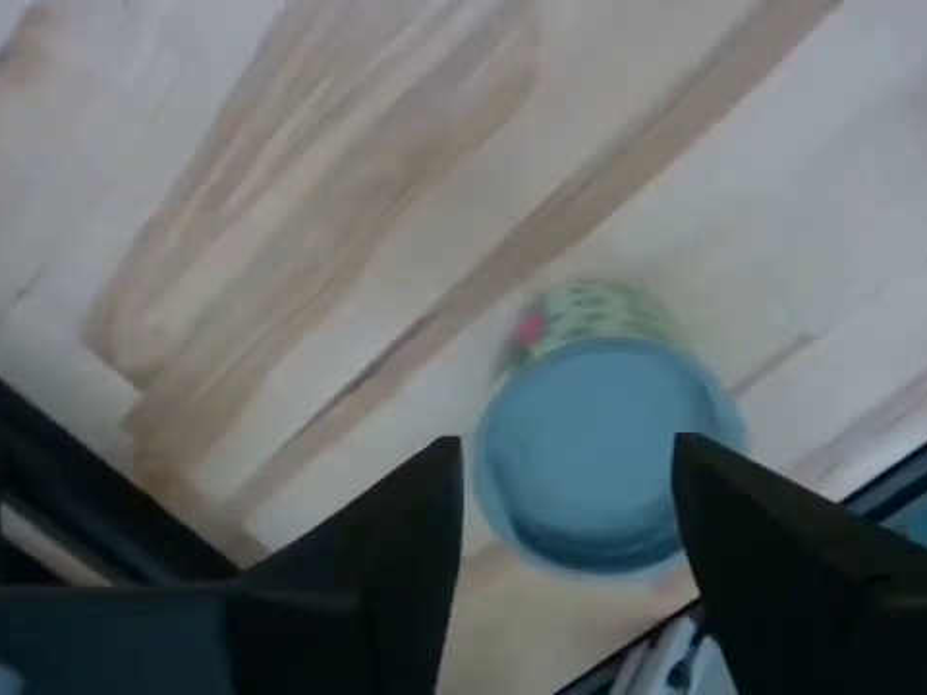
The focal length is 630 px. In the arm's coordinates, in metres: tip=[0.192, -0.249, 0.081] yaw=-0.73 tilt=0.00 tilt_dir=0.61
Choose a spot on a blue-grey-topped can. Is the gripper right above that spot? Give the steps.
Blue-grey-topped can: pixel (609, 387)
Spot straight below the gripper: (554, 383)
Gap right in the image ≈ 0.012 m
Gap up in the image ≈ -0.001 m
Image right, in the arm's axes = (cos(yaw), sin(yaw)) = (cos(-0.73), sin(-0.73)) = (0.745, -0.667)
Image up, in the arm's axes = (-sin(yaw), cos(yaw)) = (0.667, 0.745)
Move = gap right · image right + gap up · image up = 0.012 · (0.745, -0.667) + (-0.001) · (0.667, 0.745) = (0.008, -0.009) m
New position = tip + move = (0.192, -0.249) + (0.008, -0.009) = (0.200, -0.258) m
Distance to move = √(0.008² + (-0.009)²) = 0.012 m
Lined up (within 0.02 m)? 0.012 < 0.02, so yes
